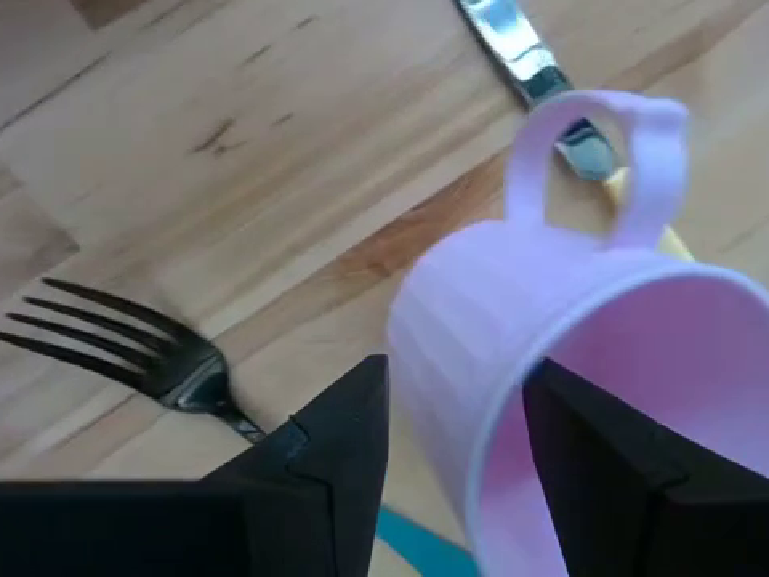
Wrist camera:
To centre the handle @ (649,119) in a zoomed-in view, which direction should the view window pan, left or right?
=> right
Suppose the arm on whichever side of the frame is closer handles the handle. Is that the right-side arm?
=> yes
